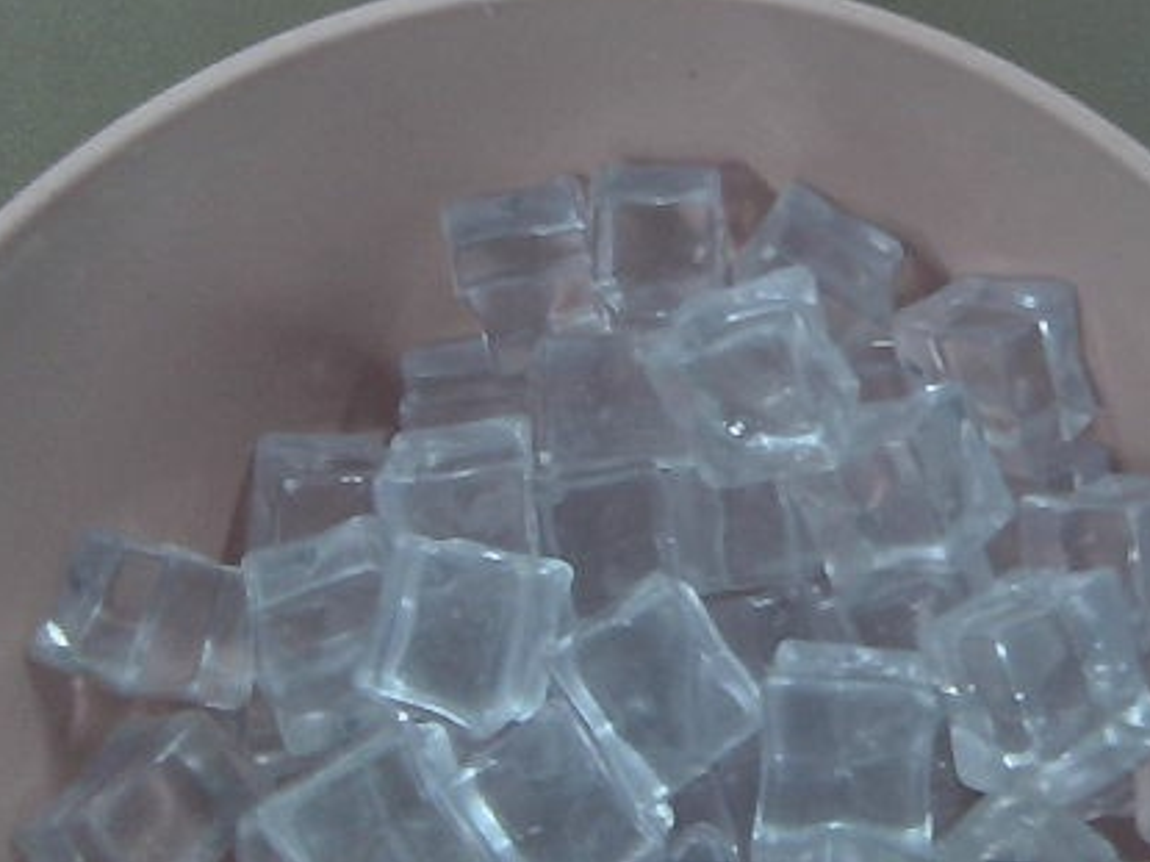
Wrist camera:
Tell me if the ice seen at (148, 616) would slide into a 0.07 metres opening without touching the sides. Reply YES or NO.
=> YES
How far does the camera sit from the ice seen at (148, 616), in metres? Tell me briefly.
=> Measured from the camera, the ice seen at (148, 616) is 0.19 metres away.
